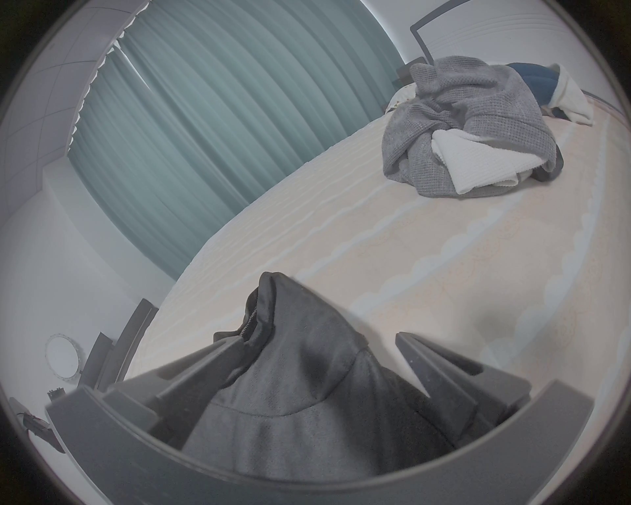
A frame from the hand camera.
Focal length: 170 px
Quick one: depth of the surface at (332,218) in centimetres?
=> 25.5 cm
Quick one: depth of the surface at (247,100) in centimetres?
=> 88.8 cm
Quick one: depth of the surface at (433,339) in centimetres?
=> 8.1 cm
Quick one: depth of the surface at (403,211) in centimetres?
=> 17.3 cm
